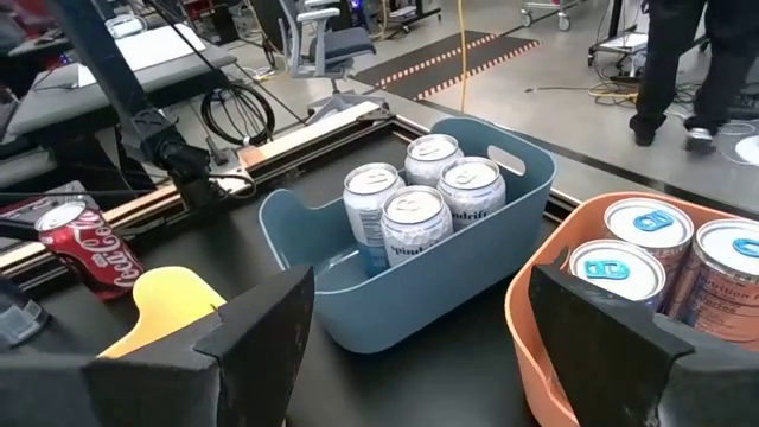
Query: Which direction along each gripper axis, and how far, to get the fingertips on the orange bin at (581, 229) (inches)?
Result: You'd move 5.8 inches right, 2.5 inches down and 7.5 inches forward.
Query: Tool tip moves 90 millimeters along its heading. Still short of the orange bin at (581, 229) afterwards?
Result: yes
